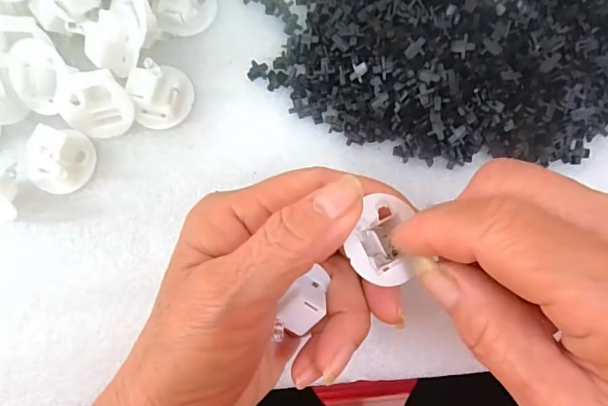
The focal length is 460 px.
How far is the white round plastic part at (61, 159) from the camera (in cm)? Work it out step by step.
Edge pixels: (61, 129), (61, 194)
Real size ≈ 3.1 cm
Size in pixels = 194 − 129 = 65 px
Depth = focal length × real size ÷ size in pixels = 460 × 3.1 ÷ 65 = 21.9 cm
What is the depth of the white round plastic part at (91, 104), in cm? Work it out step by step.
Edge pixels: (57, 105), (134, 105)
Real size ≈ 3.7 cm
Size in pixels = 134 − 57 = 77 px
Depth = focal length × real size ÷ size in pixels = 460 × 3.7 ÷ 77 = 22.1 cm
